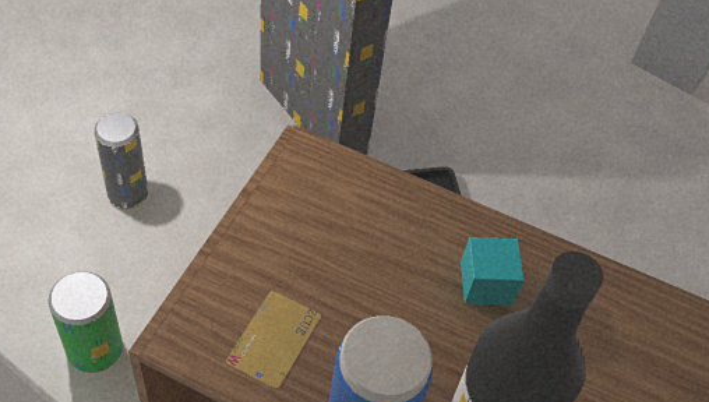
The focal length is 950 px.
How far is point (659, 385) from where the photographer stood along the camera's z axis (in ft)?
2.84

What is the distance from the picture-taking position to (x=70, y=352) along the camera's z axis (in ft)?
3.38

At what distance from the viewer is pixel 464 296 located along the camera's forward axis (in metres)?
0.90

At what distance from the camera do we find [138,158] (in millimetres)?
1141

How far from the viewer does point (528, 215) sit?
4.116 feet

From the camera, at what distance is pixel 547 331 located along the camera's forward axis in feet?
1.95

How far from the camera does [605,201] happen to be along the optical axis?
4.197ft

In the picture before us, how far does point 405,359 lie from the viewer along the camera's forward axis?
0.74 metres

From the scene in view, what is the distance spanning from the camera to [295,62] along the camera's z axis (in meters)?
1.23
